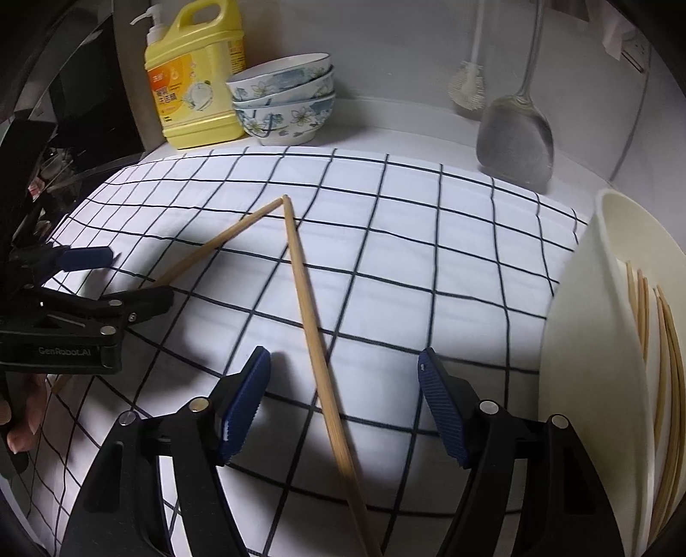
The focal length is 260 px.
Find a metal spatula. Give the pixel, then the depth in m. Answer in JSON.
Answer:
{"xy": [514, 142], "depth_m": 0.192}

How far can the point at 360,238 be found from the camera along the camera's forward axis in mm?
169

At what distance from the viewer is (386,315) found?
13.7cm

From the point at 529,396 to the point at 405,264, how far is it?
0.107 meters

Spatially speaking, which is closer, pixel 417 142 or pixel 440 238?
pixel 440 238

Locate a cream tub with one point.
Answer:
[600, 364]

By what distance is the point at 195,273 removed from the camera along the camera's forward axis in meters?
0.153

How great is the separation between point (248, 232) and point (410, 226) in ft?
0.373

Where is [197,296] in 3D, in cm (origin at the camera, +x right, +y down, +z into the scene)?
(-8.9, 0.2, 14.3)

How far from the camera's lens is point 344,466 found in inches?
3.69

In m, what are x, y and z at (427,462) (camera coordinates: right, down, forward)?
(0.036, 0.075, 0.094)

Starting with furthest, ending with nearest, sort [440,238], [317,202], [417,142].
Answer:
[417,142], [317,202], [440,238]

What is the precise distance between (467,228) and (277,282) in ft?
0.455

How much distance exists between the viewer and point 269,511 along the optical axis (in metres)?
0.080

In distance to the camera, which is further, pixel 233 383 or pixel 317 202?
pixel 317 202

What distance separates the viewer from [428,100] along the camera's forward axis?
25.5 cm

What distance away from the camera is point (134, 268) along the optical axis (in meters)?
0.157

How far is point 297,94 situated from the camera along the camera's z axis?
0.638 ft

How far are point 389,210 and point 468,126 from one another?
0.687 ft
